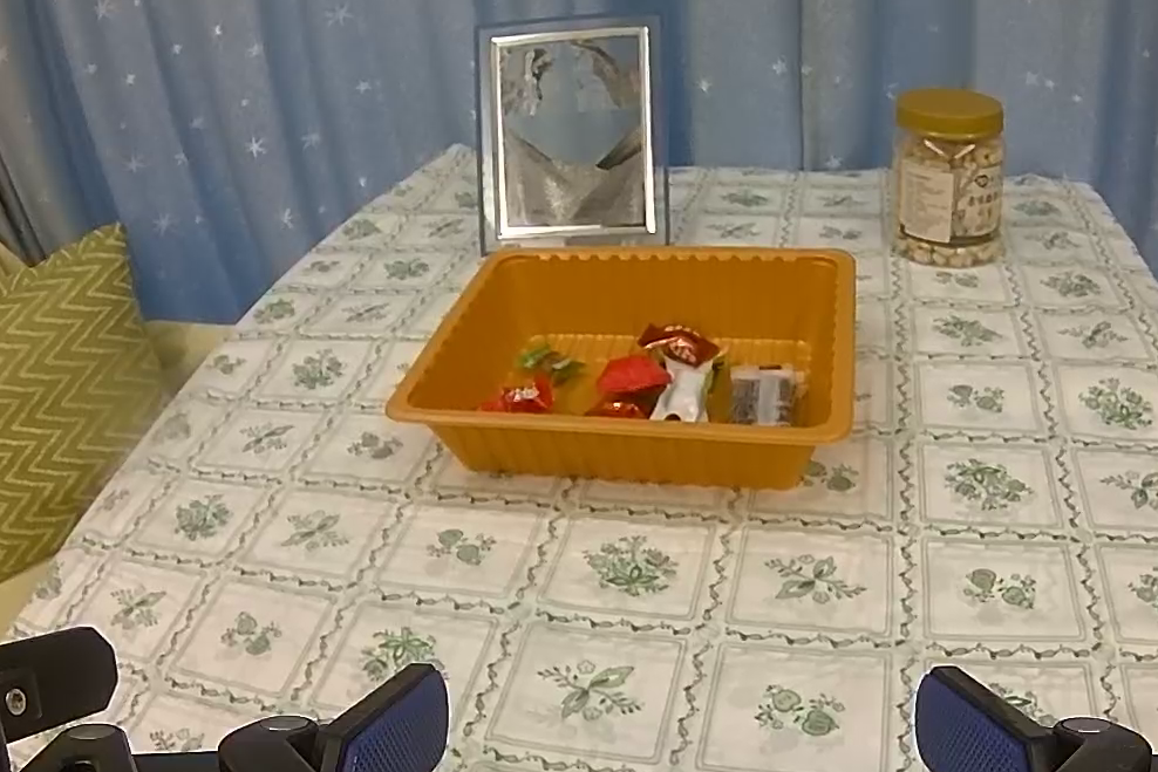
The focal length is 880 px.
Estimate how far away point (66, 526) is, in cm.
99.5
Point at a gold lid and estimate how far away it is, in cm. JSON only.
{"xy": [934, 109], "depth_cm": 67.2}
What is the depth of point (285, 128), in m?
1.042
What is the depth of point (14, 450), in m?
0.936
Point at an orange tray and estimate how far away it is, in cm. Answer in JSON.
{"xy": [765, 305], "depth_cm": 62.9}
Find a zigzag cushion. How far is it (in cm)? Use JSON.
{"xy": [36, 374], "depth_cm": 93.5}
